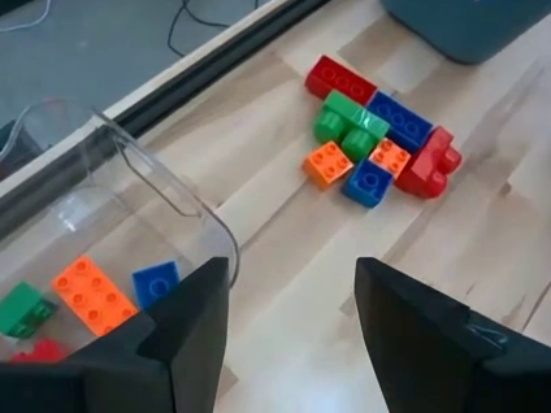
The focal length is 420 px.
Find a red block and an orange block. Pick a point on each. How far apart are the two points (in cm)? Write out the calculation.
Red block: pixel (332, 77), depth ≈ 41.2 cm
Orange block: pixel (86, 288), depth ≈ 29.9 cm
Gap across the image ≈ 26.9 cm
Depth gap = 41.2 - 29.9 = 11.3 cm
Total distance = √(gap across the image² + depth gap²) = √(26.9² + 11.3²) = 29.2 cm
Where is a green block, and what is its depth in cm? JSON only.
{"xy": [16, 317], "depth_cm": 27.2}
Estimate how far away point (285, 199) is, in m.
0.38
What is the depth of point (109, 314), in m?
0.29
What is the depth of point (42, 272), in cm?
32.3
